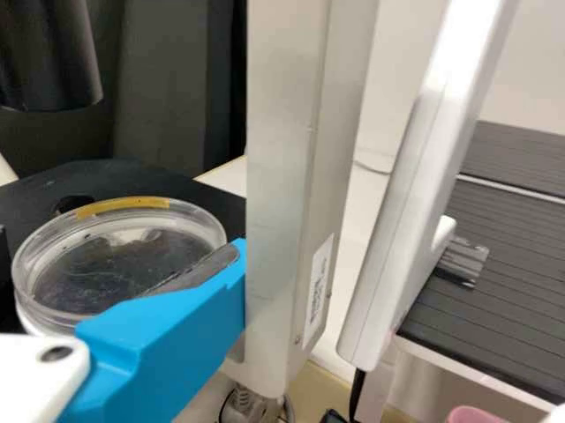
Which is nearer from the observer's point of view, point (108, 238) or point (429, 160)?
point (429, 160)

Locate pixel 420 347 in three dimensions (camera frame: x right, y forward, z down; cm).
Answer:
(6.9, 20.1, 6.9)

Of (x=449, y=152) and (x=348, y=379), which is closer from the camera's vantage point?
(x=449, y=152)

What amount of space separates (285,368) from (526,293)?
171mm

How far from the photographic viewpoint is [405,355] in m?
0.22

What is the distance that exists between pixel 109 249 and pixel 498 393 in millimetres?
212

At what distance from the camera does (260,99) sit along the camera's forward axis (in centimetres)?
10.8

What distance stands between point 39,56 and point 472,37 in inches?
6.47

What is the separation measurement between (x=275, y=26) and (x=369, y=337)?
0.13 meters

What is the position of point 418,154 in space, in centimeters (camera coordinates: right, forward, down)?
(5.1, 15.0, -2.1)

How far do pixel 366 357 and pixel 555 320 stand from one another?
0.12 metres

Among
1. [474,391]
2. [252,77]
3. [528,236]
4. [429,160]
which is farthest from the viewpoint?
[528,236]

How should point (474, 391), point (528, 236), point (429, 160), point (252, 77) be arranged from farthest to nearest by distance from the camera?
point (528, 236) > point (474, 391) > point (429, 160) > point (252, 77)

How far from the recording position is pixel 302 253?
127 mm

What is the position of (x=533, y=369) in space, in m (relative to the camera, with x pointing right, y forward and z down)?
(0.119, 0.188, 0.075)

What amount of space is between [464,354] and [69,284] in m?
0.19

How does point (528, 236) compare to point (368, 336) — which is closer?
point (368, 336)

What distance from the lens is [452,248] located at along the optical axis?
271mm

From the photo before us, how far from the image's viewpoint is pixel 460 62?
0.453ft

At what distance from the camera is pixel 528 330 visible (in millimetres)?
213

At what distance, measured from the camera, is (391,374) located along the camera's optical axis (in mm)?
216

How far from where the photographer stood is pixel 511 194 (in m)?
0.37

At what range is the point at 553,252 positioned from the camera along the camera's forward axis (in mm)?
285
